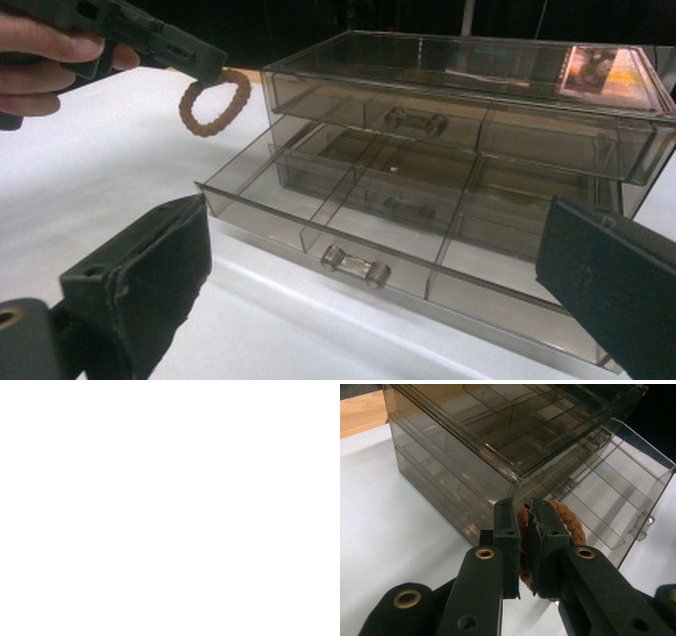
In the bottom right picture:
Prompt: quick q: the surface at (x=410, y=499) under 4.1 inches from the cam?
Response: no

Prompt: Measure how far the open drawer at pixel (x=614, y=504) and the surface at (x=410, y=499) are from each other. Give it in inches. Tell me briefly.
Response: approx 9.4 inches

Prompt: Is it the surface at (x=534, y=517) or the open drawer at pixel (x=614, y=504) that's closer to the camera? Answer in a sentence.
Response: The surface at (x=534, y=517) is the nearer one.

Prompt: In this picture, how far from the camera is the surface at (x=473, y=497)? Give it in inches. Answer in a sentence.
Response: The surface at (x=473, y=497) sits about 6.5 inches away.

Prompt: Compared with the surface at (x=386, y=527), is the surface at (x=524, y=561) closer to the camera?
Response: yes

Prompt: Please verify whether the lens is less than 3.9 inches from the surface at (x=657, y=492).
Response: no

